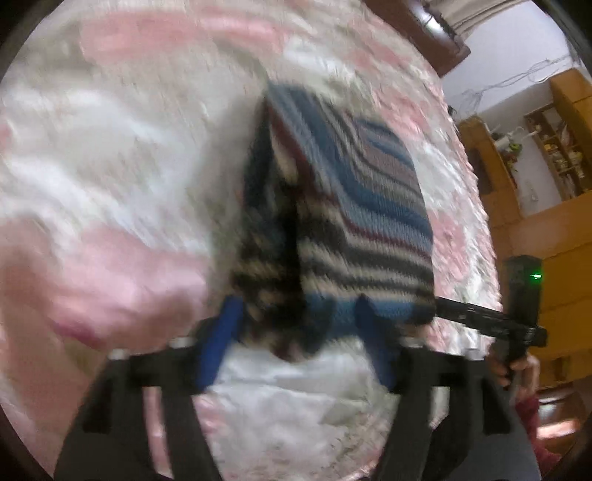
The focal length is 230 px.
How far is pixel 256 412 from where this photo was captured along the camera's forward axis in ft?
0.449

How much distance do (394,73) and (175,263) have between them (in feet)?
3.262

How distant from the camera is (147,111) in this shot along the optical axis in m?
0.144

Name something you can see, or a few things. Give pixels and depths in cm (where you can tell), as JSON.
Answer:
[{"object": "small knitted garment", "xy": [355, 221]}, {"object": "flowered bedspread", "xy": [110, 154], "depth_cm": 11.8}]

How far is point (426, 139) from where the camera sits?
0.579 metres

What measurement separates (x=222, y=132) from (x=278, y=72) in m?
0.193

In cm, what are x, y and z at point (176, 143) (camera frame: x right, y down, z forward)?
(-10.3, -8.5, 16.0)

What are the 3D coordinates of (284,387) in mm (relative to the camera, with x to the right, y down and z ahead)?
(-10, 115, 156)

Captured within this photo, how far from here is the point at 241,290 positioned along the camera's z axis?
0.497 feet

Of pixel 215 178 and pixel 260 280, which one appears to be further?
pixel 215 178

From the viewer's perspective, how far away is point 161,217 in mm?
140

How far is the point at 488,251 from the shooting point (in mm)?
678

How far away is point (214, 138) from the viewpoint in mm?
187

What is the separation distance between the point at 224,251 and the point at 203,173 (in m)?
0.068

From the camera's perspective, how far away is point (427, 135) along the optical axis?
0.605m

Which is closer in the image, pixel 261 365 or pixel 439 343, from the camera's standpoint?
pixel 261 365

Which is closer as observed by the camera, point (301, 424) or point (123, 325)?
point (123, 325)

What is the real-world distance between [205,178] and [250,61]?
23.5cm
